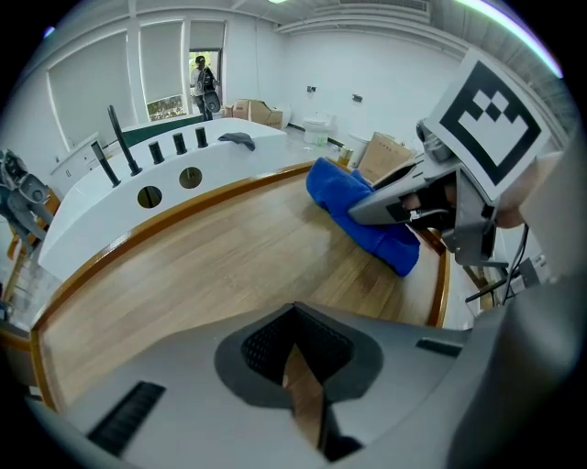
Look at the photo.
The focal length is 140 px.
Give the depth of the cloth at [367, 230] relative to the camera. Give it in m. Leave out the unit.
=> 0.147
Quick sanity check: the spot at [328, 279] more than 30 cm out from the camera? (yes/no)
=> No
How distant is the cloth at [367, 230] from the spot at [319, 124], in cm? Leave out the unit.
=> 291.0
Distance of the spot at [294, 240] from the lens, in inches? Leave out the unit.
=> 5.7
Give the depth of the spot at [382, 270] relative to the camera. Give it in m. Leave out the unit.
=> 0.141
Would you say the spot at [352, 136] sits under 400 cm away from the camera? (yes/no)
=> Yes
